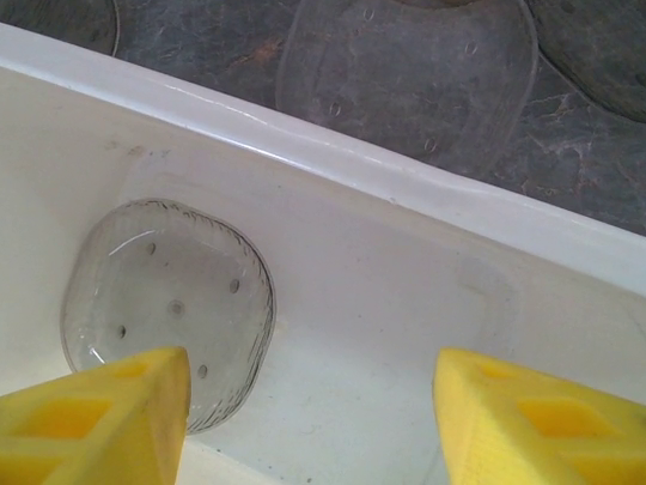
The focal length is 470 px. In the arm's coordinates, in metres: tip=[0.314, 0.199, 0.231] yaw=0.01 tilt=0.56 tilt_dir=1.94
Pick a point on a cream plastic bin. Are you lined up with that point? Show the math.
Cream plastic bin: at (400, 258)
Spot straight below the gripper: (384, 271)
Offset right in the picture ≈ 0.010 m
Offset up in the picture ≈ 0.009 m
Picture right, in the arm's axes = (cos(yaw), sin(yaw)) = (cos(0.01), sin(0.01)) = (1.000, 0.010)
Picture up, in the arm's axes = (-sin(yaw), cos(yaw)) = (-0.010, 1.000)
Move = offset right × picture right + offset up × picture up = 0.010 × (1.000, 0.010) + 0.009 × (-0.010, 1.000) = (0.010, 0.009) m
Target = tip + move = (0.314, 0.199) + (0.010, 0.009) = (0.324, 0.208) m
Length of the move = √(0.010² + 0.009²) = 0.013 m
Lined up (within 0.02 m)? 0.013 < 0.02, so yes
